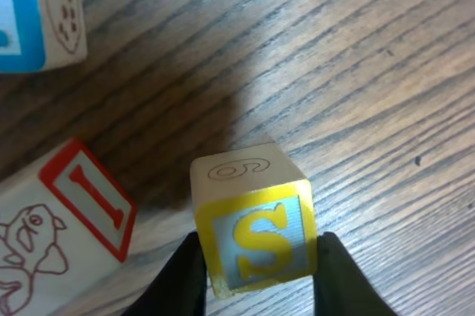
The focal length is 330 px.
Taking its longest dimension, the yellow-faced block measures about 41 mm.
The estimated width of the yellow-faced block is 28 mm.
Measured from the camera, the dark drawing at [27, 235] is 71 mm away.
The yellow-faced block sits 82 mm from the camera.
